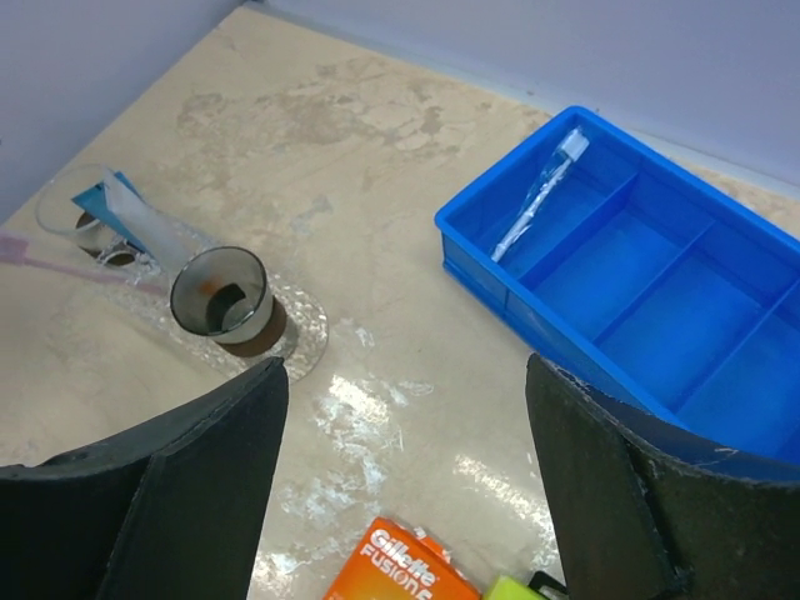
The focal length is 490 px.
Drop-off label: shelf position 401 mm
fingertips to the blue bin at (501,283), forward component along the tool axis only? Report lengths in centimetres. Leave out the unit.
19.8

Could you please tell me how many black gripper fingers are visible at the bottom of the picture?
There are two black gripper fingers visible.

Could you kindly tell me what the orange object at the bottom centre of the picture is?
A Gillette Fusion package

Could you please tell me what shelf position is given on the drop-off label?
The shelf position given is 401 mm.

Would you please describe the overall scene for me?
A robot gripper is positioned over a beige, marbled surface with some shiny patches of light. On the right is a blue divided container with a wrapped, slender item inside, and on the left is a clear stand with cup-like holders. Some brightly coloured packaging sits near the bottom edge.

